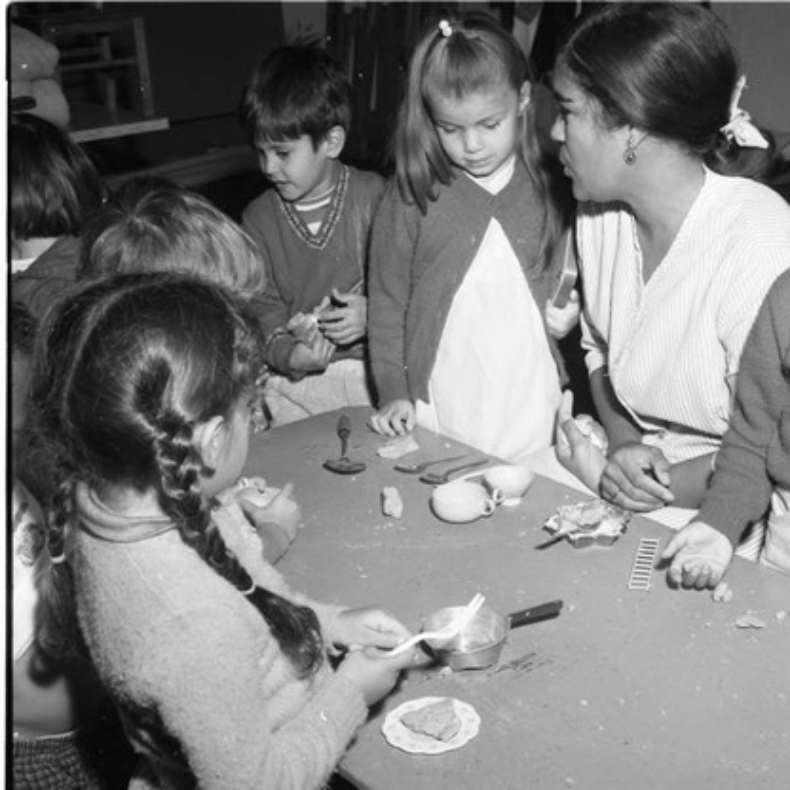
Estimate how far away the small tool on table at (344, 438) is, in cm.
244.7
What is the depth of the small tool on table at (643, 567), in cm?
200.4
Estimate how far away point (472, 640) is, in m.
1.77
